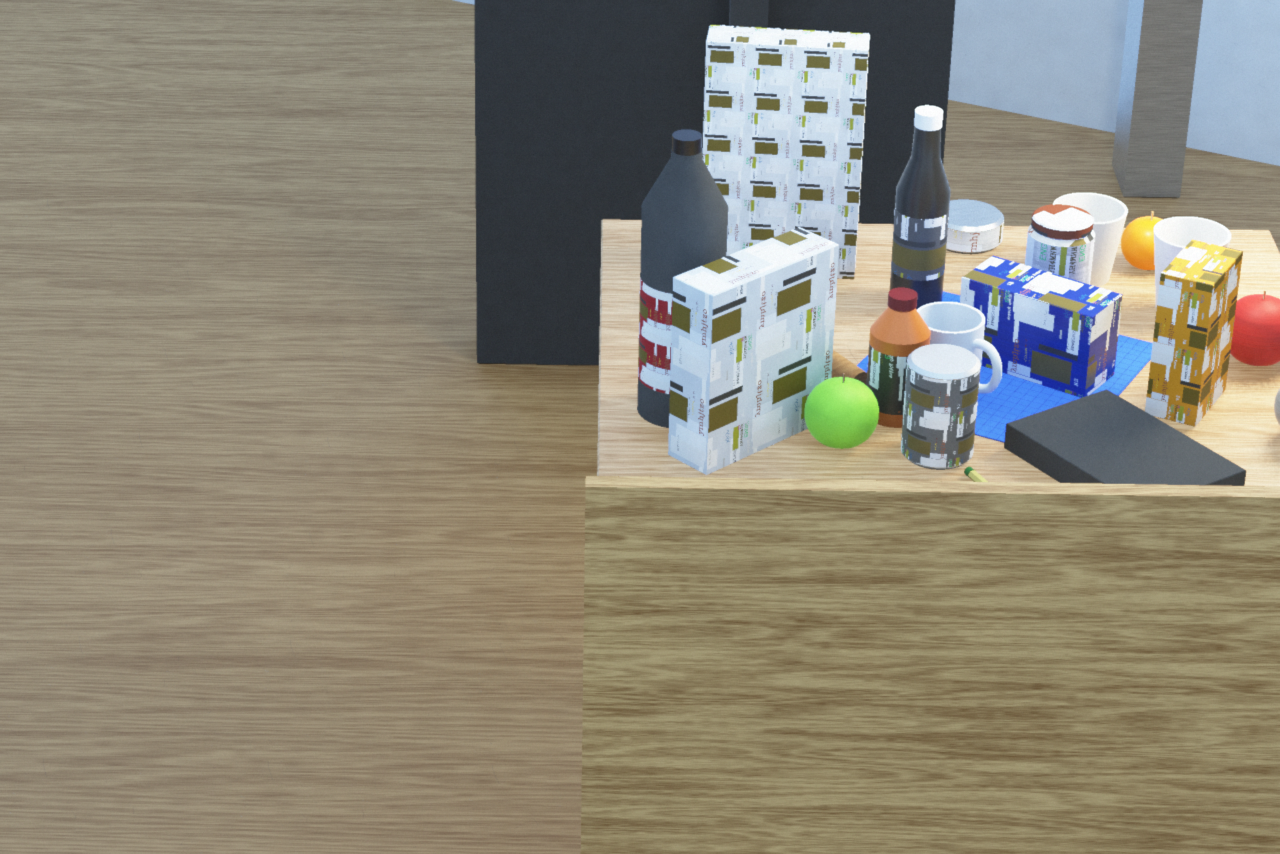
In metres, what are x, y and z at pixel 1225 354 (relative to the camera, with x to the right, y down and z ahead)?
(0.619, -0.077, 3.164)

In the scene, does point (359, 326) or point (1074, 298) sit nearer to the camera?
point (1074, 298)

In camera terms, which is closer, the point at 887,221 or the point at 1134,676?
the point at 1134,676

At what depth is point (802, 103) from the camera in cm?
332.5

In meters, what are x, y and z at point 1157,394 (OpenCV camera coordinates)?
(0.542, -0.034, 3.133)

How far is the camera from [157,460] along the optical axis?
4.621 meters

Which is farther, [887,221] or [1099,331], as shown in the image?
[887,221]

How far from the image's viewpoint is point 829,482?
2.700m

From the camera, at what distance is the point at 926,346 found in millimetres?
3036

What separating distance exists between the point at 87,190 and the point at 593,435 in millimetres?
1302

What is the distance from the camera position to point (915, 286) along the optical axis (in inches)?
131.14

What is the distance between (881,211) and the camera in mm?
4792

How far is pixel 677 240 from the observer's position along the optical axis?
9.839ft

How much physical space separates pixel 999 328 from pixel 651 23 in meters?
1.569

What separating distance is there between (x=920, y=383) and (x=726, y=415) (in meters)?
0.197

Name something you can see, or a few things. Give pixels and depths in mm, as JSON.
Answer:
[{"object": "box", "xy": [1115, 446], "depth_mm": 3026}]

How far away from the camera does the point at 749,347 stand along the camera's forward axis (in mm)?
2989

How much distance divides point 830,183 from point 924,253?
14.1 centimetres
